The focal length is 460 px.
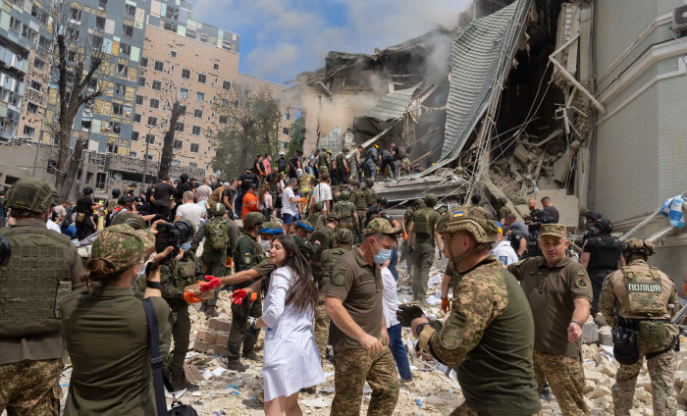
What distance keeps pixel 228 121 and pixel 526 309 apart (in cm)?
4947

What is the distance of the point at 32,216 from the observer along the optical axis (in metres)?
3.00

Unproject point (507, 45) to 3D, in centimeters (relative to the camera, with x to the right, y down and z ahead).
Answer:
(557, -550, 1572)

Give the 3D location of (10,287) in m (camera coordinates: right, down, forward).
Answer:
(-1.97, 0.47, 2.74)

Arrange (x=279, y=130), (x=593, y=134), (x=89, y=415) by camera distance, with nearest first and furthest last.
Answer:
(x=89, y=415), (x=593, y=134), (x=279, y=130)

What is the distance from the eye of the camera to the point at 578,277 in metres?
3.79

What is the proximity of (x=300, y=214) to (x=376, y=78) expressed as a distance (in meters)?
13.9

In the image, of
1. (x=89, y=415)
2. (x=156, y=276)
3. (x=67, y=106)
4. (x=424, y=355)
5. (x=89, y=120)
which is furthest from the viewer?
(x=89, y=120)

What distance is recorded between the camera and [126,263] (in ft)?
7.48

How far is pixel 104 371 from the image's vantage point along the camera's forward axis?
86.4 inches

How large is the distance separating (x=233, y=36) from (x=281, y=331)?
6570 cm

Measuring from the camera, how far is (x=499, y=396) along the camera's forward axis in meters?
2.29

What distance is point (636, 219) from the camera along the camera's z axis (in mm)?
10844

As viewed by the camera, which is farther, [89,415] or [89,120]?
[89,120]

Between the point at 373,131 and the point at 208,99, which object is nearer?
the point at 373,131

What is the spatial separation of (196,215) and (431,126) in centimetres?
1428

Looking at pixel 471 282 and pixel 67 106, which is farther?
pixel 67 106

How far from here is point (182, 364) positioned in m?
5.03

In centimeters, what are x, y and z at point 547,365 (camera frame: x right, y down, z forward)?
(166, 129, 379)

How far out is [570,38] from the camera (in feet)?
46.0

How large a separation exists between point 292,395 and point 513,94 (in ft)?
60.9

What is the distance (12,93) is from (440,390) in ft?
156

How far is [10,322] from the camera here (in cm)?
269
